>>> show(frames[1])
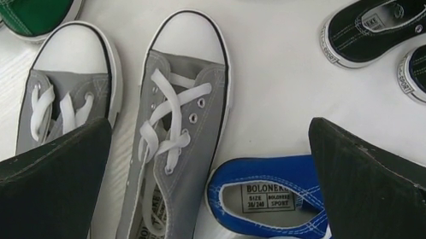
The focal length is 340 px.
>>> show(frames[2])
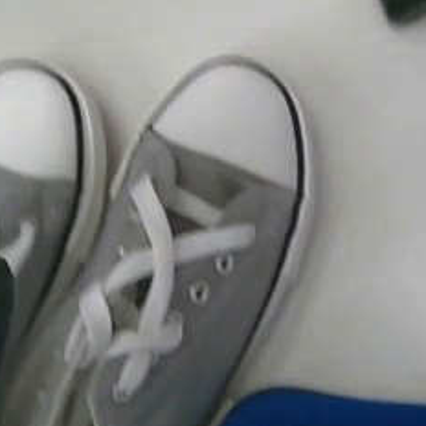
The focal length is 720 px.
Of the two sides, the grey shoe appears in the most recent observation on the left.
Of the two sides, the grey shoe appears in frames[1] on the left.
